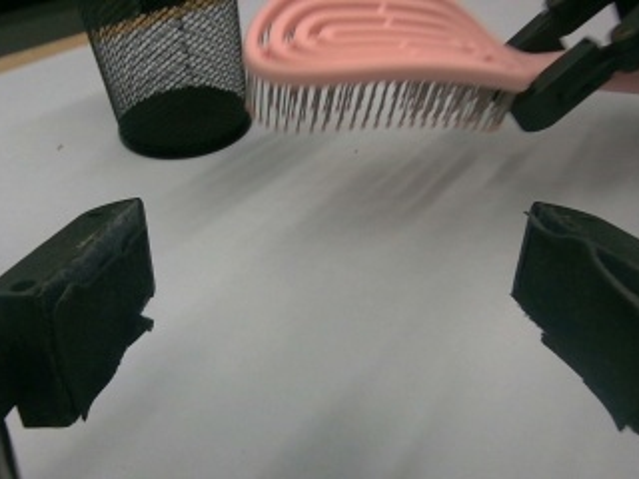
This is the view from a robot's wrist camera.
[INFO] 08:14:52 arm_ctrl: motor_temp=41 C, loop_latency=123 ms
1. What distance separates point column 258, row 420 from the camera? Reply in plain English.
About 0.139 metres from the camera.
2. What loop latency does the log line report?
The log line reports a loop latency of 123 ms.
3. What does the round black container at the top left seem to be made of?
Black metal mesh
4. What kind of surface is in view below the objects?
A plain white tabletop
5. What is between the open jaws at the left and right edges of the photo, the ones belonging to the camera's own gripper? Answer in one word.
Nothing
